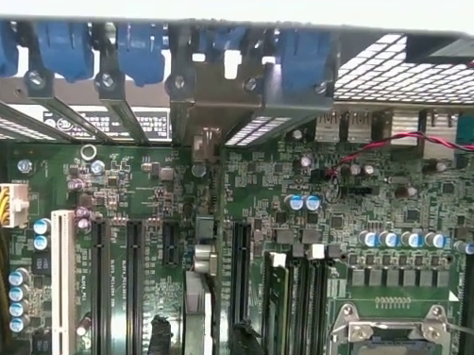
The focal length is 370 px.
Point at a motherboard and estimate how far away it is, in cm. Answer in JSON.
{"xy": [340, 256], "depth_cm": 22.2}
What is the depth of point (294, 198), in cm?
21.1
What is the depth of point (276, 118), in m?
0.125
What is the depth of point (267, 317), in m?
0.222
